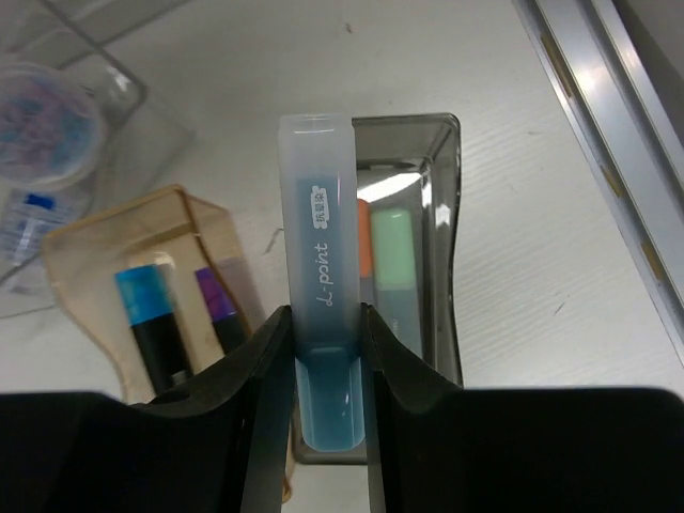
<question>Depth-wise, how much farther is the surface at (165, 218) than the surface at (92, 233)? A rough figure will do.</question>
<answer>3 cm</answer>
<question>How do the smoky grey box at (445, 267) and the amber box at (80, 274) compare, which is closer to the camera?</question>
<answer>the smoky grey box</answer>
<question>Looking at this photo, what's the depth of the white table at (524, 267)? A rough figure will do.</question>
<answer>25 cm</answer>
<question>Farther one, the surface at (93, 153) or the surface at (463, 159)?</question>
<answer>the surface at (463, 159)</answer>
